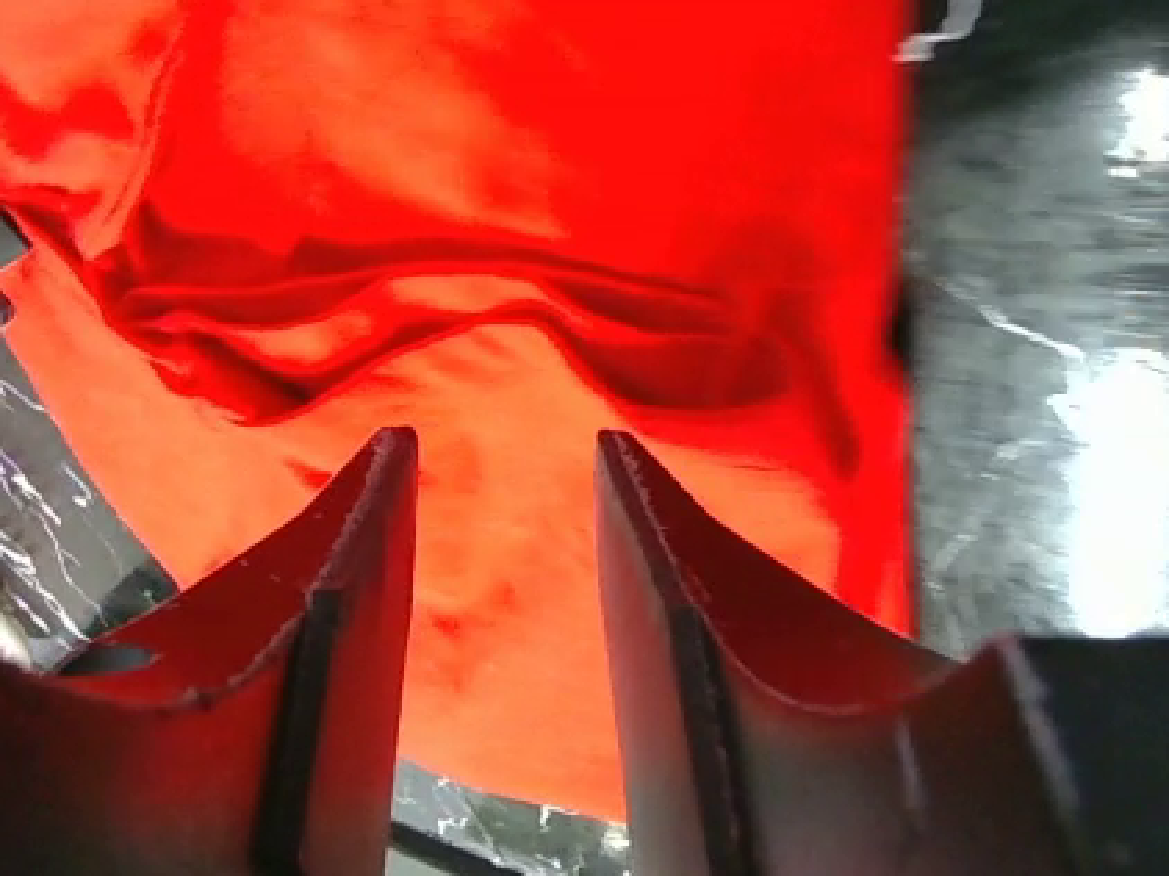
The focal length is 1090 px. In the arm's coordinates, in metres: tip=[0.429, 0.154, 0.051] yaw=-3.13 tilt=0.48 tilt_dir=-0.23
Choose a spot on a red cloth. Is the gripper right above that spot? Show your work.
Red cloth: at (403, 4)
Where the gripper would land: (579, 329)
Offset right in the image ≈ -0.027 m
Offset up in the image ≈ 0.047 m
Image right, in the arm's axes = (cos(yaw), sin(yaw)) = (cos(-3.13), sin(-3.13)) = (-1.000, -0.012)
Image up, in the arm's axes = (-sin(yaw), cos(yaw)) = (0.012, -1.000)
Move = offset right × image right + offset up × image up = -0.027 × (-1.000, -0.012) + 0.047 × (0.012, -1.000) = (0.028, -0.047) m
Target = tip + move = (0.429, 0.154) + (0.028, -0.047) = (0.457, 0.107) m
Length of the move = √(0.028² + (-0.047)²) = 0.055 m
Lined up (within 0.02 m)? 0.055 ≥ 0.02, so no
